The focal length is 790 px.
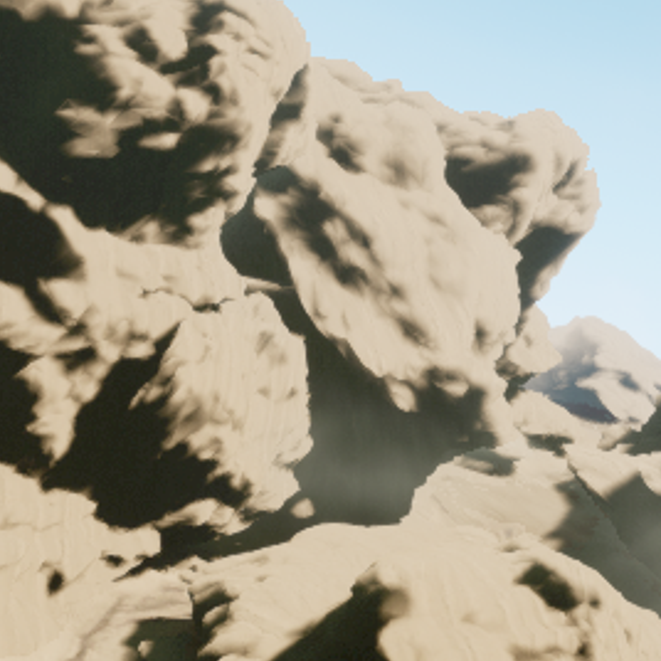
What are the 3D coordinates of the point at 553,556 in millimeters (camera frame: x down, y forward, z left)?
(10236, 33730, -10070)

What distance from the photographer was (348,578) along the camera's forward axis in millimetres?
40229

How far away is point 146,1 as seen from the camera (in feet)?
186

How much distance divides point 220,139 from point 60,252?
468 inches

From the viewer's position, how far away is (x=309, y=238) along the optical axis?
2975 inches

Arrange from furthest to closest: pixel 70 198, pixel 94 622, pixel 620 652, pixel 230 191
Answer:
1. pixel 230 191
2. pixel 70 198
3. pixel 94 622
4. pixel 620 652

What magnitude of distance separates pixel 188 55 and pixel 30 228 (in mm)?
14536

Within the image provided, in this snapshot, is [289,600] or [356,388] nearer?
[289,600]

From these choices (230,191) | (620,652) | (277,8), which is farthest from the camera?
(277,8)

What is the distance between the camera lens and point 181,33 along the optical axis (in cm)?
5515

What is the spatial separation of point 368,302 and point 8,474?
33951 mm

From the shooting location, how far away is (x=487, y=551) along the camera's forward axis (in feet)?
129

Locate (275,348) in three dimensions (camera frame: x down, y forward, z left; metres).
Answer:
(1.57, 60.06, 3.49)

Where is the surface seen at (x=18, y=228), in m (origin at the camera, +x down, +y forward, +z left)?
(-5.46, 50.67, 16.81)

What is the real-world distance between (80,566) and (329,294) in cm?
3132

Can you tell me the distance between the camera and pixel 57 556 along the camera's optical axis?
46.3 m

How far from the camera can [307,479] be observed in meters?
66.0

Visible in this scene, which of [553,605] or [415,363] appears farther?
[415,363]

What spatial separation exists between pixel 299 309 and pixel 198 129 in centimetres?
2182

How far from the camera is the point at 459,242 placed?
7812 centimetres

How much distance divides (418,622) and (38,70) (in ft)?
138

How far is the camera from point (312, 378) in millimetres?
67618

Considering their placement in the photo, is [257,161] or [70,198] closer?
[70,198]
